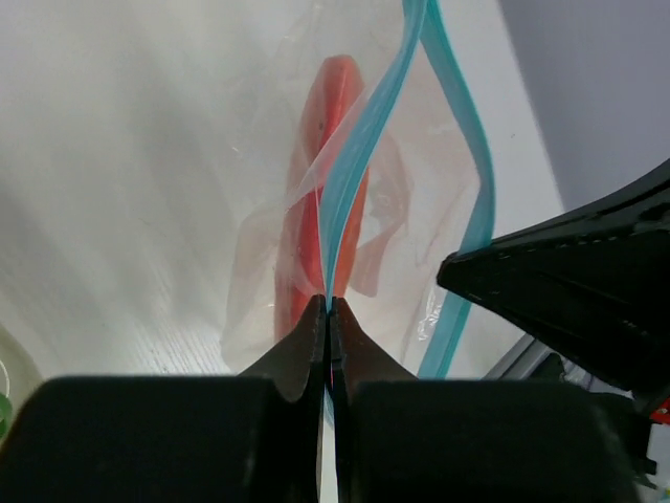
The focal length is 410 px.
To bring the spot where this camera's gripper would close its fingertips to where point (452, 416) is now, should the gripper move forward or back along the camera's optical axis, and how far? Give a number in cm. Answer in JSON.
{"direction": "back", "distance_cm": 11.8}

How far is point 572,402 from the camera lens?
3.2 centimetres

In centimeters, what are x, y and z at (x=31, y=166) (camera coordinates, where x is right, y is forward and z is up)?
(-19.4, 25.7, 5.7)

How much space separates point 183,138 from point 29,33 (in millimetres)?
109

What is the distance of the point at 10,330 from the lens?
24.7 centimetres

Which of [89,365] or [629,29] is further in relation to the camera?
[629,29]

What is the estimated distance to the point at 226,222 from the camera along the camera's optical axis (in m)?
0.324

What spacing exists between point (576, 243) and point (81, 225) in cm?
28.5

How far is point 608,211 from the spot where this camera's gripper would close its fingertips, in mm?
110

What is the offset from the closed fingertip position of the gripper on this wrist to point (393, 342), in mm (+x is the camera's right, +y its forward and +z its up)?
(58, 257, -67)

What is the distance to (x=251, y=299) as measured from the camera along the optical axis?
0.332 metres

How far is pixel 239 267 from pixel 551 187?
483 mm

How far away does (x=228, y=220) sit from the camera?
1.068 ft

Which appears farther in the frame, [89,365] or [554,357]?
[554,357]

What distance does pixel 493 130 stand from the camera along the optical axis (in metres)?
0.520

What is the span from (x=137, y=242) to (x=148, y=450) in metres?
0.289

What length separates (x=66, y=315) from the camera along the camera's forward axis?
0.263 m

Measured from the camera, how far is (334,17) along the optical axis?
1.288 feet

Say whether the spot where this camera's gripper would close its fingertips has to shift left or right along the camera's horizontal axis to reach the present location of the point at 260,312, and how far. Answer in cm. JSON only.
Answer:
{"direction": "left", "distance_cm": 6.1}

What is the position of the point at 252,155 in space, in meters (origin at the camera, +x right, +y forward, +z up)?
(-0.070, 0.339, 0.083)

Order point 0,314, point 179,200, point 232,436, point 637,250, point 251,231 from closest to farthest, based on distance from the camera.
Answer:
point 232,436 → point 637,250 → point 0,314 → point 179,200 → point 251,231

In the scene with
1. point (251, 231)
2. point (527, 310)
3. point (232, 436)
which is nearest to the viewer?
point (232, 436)

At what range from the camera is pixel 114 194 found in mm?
281

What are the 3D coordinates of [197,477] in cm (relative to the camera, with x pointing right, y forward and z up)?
(-1.0, 2.9, -1.6)

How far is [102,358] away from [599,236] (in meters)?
0.292

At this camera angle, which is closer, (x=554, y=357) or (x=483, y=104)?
(x=483, y=104)

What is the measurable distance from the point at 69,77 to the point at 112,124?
0.123ft
